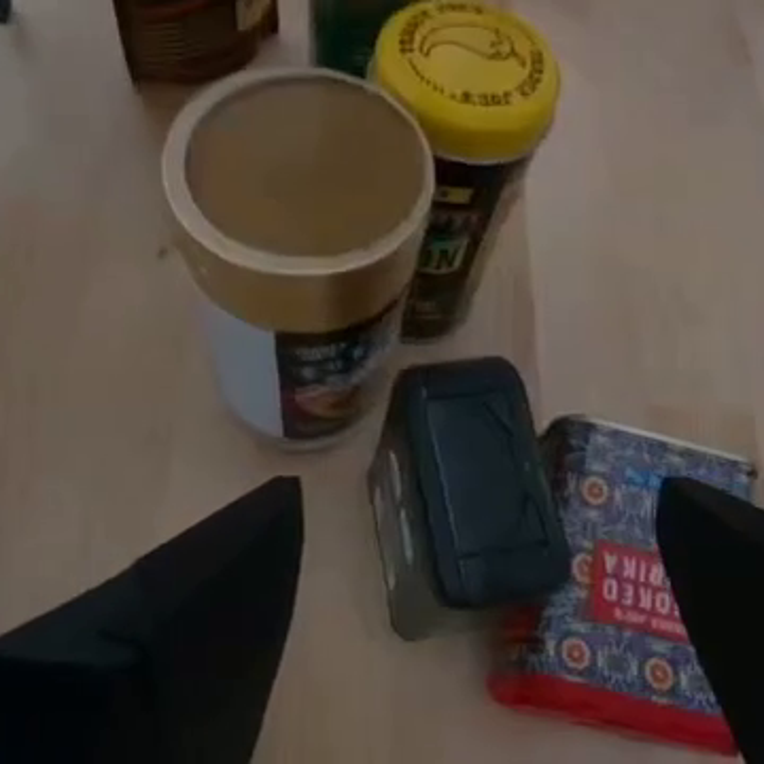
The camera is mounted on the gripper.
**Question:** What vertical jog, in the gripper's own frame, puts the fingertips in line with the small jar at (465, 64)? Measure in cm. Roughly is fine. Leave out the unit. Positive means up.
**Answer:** 7

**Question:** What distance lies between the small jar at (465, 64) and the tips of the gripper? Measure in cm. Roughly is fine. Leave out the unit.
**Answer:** 11

